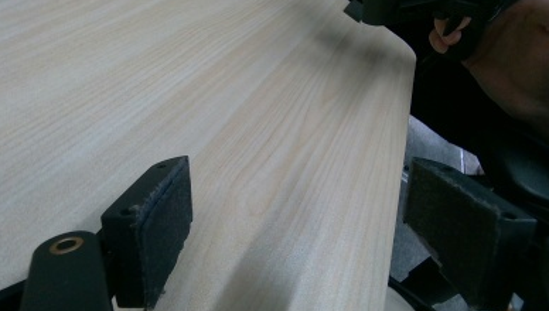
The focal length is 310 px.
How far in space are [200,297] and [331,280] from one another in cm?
5.6

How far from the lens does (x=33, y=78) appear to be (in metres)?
0.122

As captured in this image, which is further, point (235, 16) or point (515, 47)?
point (515, 47)

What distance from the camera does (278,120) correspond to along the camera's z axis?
17.4 centimetres

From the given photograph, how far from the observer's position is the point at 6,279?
0.083 metres

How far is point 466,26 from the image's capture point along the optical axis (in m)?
0.234

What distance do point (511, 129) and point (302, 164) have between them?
25.7cm

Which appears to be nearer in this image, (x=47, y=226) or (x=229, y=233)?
(x=47, y=226)

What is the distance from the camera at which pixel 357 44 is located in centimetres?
28.7

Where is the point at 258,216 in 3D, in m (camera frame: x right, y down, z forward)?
(-0.007, 0.026, 0.130)

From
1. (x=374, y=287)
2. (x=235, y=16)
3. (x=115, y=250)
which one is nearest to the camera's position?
(x=115, y=250)

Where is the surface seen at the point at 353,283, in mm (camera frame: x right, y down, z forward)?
(34, 55, 132)

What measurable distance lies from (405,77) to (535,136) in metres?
0.129

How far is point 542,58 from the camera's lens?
0.234m

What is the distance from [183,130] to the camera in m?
0.140

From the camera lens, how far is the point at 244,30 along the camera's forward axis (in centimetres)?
21.4

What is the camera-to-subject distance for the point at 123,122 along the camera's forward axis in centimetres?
12.9

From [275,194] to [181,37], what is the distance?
0.362 feet

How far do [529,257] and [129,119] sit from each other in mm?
139

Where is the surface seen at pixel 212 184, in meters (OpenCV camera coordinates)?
(-0.026, 0.012, 0.130)

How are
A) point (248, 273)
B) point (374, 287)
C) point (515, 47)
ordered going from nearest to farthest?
point (248, 273)
point (374, 287)
point (515, 47)

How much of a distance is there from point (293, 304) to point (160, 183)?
73 mm

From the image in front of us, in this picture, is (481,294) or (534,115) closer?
(481,294)
